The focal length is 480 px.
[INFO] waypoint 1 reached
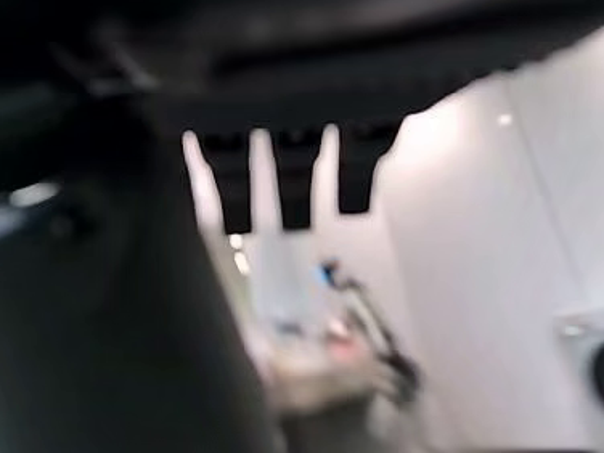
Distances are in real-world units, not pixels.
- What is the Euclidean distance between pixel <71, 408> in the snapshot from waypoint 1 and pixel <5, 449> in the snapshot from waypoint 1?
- about 1.1 cm
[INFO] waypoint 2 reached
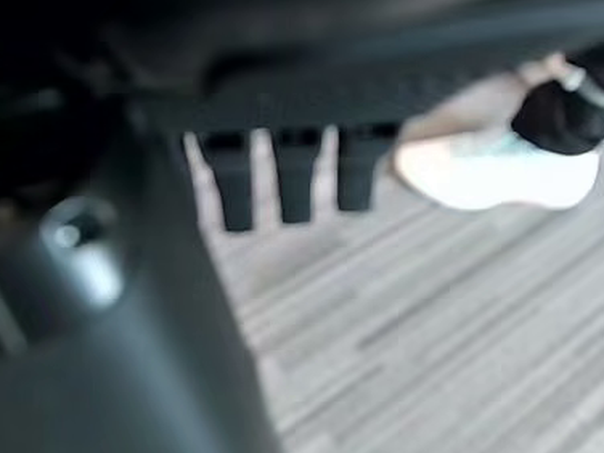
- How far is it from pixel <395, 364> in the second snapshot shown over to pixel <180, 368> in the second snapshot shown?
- about 59.0 cm
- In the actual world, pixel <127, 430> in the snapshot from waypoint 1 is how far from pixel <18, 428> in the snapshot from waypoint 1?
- about 1.4 cm
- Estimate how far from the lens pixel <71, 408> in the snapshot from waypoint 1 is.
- about 6.6 cm
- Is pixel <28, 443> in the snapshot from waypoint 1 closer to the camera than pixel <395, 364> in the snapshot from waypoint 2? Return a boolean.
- true
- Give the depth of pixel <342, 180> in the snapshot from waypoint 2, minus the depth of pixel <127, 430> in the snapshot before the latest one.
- 5.5 cm
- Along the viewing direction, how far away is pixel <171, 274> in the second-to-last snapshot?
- about 6.7 cm
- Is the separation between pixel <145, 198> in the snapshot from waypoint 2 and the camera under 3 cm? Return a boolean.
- false
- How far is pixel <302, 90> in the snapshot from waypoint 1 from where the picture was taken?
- about 6.3 cm
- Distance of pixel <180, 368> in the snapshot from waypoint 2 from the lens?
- about 6.7 cm
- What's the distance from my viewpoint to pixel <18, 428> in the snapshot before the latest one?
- about 6.5 cm
